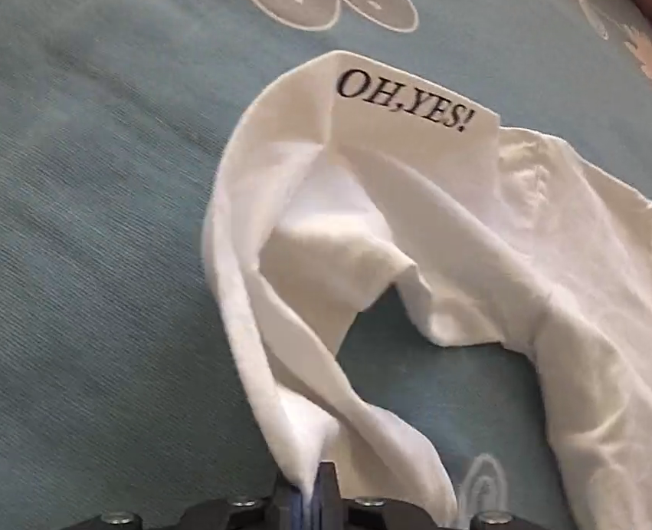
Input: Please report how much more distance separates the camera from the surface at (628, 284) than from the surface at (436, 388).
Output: Around 0.101 m deeper.
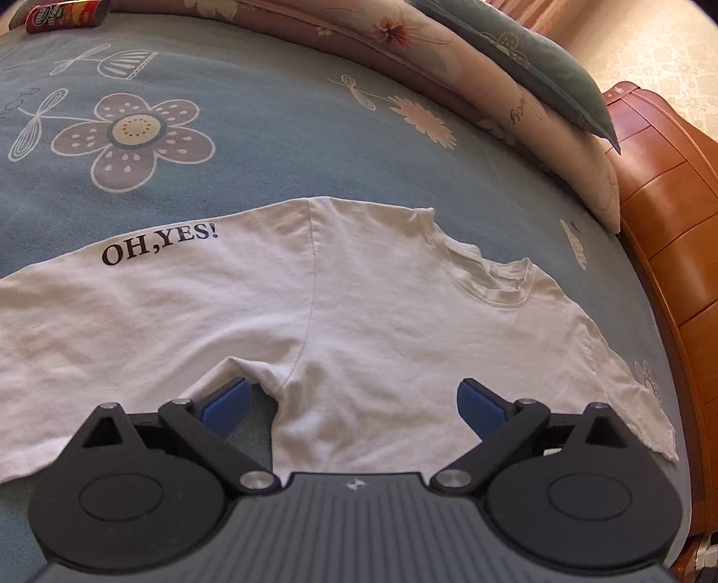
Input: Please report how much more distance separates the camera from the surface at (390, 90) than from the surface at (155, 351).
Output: Around 0.388 m deeper.
